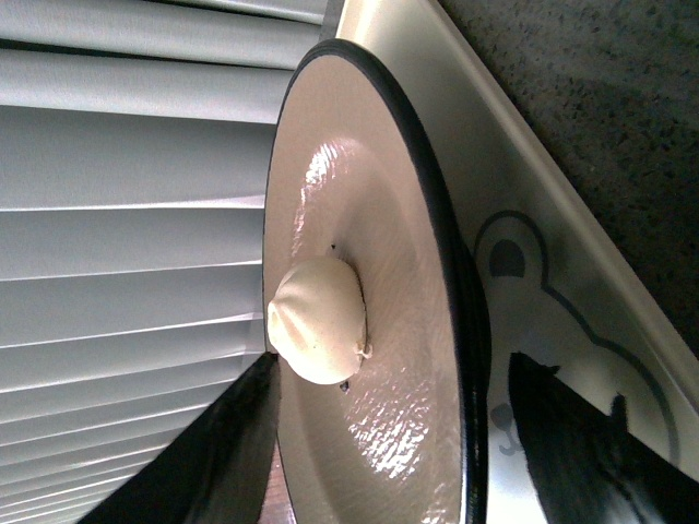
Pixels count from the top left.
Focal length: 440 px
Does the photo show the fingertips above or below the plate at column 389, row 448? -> above
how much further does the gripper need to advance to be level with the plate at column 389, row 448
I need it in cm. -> 3.5 cm
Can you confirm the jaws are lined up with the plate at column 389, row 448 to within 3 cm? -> no
